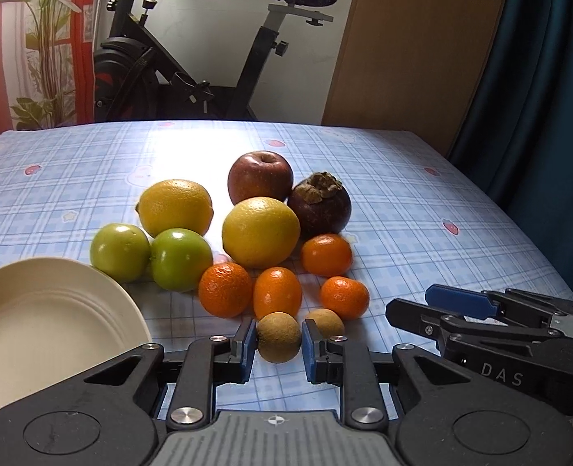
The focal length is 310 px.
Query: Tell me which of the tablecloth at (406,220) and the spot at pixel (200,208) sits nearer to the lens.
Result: spot at pixel (200,208)
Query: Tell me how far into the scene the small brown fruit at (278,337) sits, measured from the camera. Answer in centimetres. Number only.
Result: 13.5
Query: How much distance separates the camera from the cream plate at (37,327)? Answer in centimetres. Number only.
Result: 15.8
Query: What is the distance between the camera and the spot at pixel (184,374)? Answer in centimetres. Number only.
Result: 7.5
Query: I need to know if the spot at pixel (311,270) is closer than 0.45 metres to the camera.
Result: Yes.
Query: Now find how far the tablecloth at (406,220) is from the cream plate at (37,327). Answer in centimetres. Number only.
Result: 38.1
